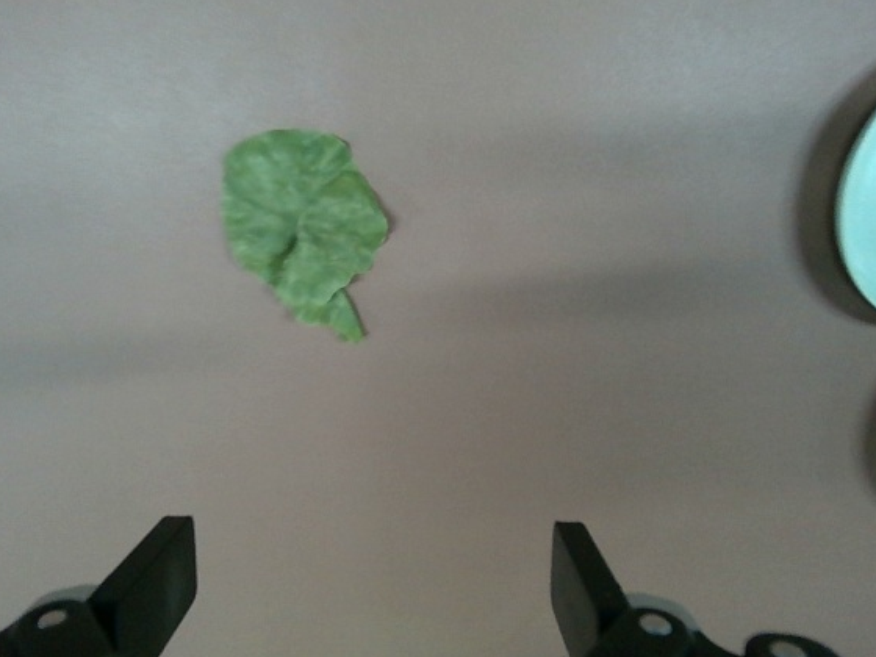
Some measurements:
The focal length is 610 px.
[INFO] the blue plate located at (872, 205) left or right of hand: right
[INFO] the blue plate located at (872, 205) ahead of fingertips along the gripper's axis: 25.4 cm
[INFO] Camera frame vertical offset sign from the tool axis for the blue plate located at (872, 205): up
